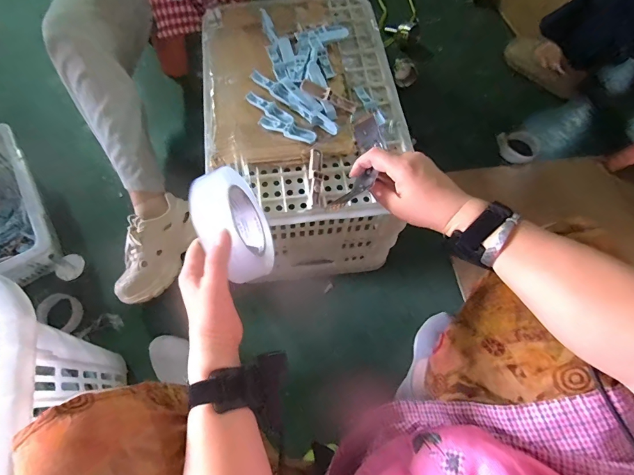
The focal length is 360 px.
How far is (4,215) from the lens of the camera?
81.4 cm

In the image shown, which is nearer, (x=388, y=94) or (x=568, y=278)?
(x=568, y=278)

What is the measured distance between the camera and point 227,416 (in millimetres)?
300

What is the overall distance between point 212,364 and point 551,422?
33.1 centimetres

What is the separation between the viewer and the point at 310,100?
617 mm

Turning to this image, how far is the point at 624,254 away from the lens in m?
0.974

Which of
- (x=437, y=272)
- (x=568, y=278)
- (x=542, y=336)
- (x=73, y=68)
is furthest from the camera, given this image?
(x=437, y=272)

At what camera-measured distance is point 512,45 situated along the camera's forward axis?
45.77 inches

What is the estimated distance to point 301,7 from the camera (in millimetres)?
733

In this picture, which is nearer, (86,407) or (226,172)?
(86,407)

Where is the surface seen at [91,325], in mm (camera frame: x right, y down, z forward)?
(-495, 192, 742)

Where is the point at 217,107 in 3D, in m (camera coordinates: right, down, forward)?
(-0.179, -0.230, 0.628)

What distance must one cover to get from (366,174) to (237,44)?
1.474 ft

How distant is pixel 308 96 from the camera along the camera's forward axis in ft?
2.020

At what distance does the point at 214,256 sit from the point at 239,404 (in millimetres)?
136

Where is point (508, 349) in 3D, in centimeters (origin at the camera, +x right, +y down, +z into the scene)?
(20.4, 12.1, 40.1)

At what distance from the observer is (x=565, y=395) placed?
0.365 m

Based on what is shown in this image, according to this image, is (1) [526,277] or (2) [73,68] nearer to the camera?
(1) [526,277]

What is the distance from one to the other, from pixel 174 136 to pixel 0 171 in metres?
0.426

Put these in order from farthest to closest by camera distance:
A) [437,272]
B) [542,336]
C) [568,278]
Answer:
[437,272]
[542,336]
[568,278]

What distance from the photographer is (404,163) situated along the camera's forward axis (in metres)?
0.385

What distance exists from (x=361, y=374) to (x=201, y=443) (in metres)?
0.573

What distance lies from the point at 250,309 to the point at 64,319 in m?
0.390
